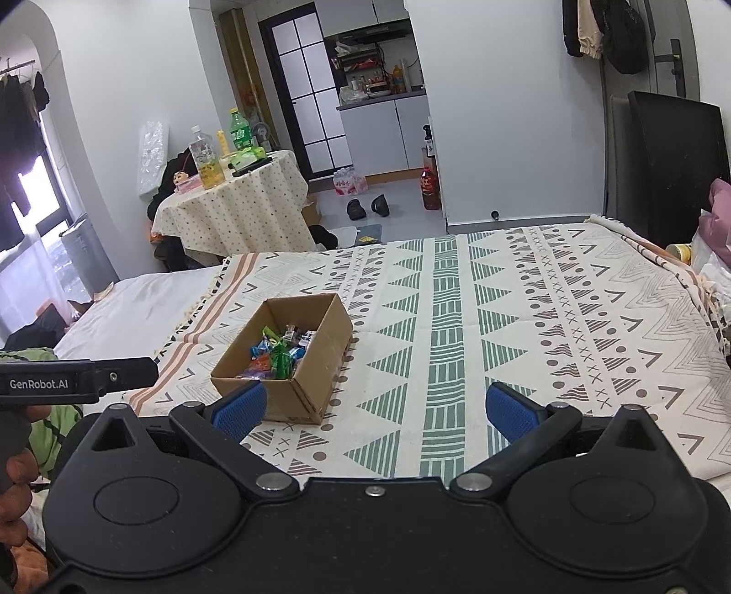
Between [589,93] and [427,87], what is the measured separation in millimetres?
822

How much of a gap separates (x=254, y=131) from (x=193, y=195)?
93.12 inches

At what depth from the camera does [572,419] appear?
0.252 feet

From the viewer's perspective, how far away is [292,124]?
10.324 feet

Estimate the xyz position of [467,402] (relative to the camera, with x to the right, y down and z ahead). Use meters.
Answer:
(0.123, 0.137, 0.431)

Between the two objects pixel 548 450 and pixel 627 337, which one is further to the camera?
pixel 627 337

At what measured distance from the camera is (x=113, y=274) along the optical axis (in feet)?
5.459

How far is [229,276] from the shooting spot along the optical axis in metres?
0.943

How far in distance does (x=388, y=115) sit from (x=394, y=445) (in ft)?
8.945

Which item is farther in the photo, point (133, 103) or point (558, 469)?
point (133, 103)

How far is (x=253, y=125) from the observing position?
2.947 metres

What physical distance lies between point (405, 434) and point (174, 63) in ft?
7.069

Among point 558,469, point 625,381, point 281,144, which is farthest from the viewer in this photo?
point 281,144

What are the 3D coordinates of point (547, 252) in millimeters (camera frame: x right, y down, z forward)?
(379, -104, 677)

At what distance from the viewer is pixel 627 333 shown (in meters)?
0.437

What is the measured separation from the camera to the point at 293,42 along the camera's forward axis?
2603mm

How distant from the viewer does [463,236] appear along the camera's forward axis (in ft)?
2.716

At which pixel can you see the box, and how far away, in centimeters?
(284, 360), 47.9 centimeters
